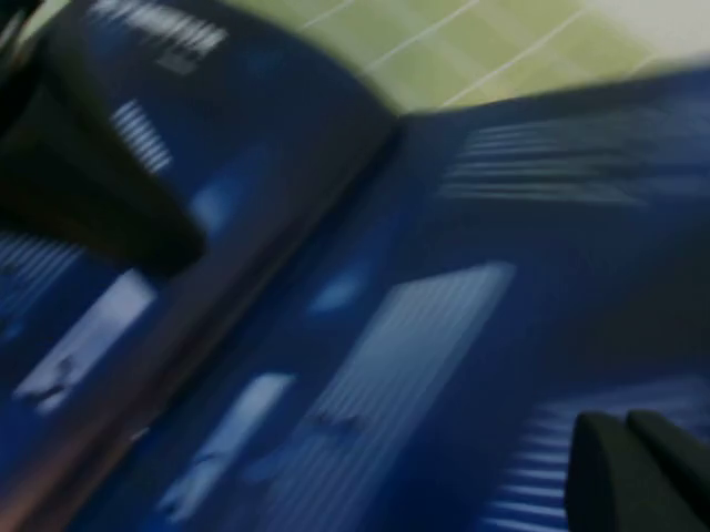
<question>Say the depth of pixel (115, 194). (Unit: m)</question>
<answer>0.176</answer>
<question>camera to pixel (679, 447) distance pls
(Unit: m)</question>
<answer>0.099</answer>
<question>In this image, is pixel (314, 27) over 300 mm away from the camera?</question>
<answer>yes</answer>
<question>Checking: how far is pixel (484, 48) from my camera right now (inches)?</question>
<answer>15.6</answer>
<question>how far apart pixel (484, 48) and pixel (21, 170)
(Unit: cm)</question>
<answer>30.5</answer>
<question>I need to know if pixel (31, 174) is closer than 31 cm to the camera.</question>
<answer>yes</answer>
